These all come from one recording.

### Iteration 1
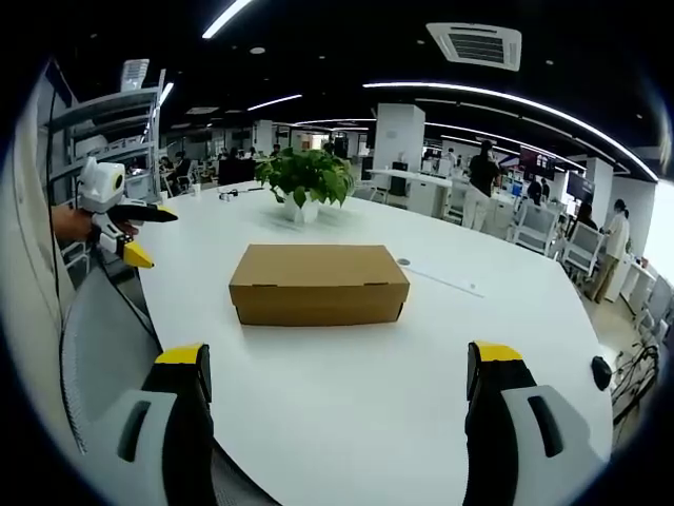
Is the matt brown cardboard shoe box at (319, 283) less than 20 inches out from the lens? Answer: Yes
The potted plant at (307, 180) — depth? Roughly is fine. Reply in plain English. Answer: Approximately 30 inches.
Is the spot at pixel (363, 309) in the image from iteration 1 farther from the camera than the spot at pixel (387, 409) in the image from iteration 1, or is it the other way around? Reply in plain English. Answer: The spot at pixel (363, 309) in the image from iteration 1 is the farther one.
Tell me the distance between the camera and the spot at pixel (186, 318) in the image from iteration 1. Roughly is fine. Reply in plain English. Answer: Maybe 14 inches.

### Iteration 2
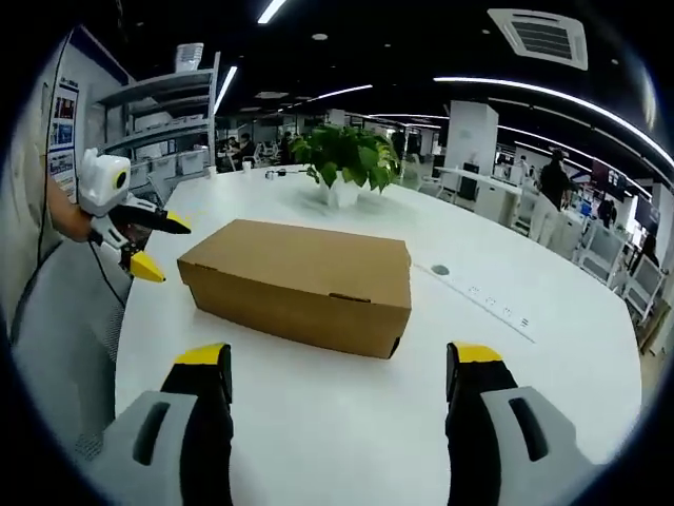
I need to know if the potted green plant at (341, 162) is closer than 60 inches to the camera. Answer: Yes
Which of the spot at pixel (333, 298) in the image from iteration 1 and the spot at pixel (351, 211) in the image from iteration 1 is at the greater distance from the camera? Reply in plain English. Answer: My answer is the spot at pixel (351, 211) in the image from iteration 1.

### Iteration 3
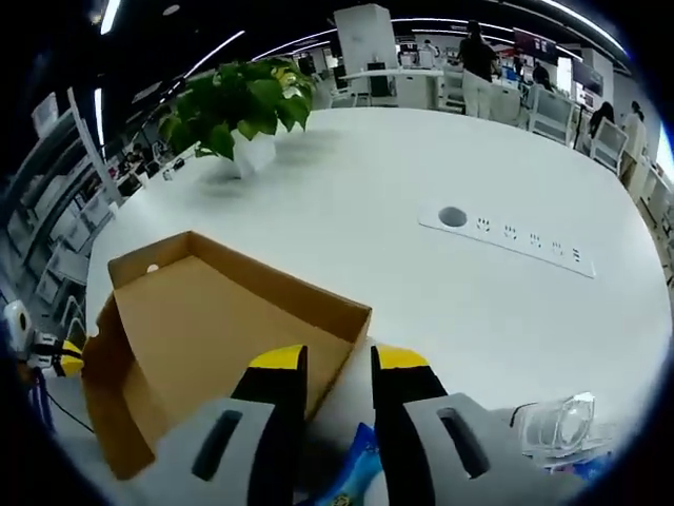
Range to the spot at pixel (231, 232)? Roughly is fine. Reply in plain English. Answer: Around 14 inches.
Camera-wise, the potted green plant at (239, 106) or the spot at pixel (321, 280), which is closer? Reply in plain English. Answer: The spot at pixel (321, 280).
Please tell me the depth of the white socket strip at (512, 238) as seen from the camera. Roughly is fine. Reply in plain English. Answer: Approximately 9 inches.
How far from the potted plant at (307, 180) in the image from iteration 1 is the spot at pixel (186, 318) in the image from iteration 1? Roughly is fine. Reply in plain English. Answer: Roughly 23 inches.
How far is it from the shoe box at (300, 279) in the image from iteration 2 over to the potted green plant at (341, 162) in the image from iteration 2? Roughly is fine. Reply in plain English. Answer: Straight line: 20 inches.
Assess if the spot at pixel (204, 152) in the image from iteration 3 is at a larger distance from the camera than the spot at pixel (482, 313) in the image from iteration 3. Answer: Yes
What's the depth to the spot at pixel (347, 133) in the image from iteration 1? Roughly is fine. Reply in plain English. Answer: 221 inches or so.
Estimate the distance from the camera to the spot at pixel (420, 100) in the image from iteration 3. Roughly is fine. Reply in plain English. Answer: 85 inches.
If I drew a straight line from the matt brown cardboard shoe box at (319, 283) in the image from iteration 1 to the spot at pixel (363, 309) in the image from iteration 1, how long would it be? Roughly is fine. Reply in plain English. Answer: I'd say 4 inches.
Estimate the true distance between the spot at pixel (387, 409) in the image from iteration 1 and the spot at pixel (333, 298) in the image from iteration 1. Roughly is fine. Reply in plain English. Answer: About 8 inches, straight-line.
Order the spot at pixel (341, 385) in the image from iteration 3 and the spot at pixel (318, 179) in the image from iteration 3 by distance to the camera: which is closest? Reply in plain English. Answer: The spot at pixel (341, 385) in the image from iteration 3.
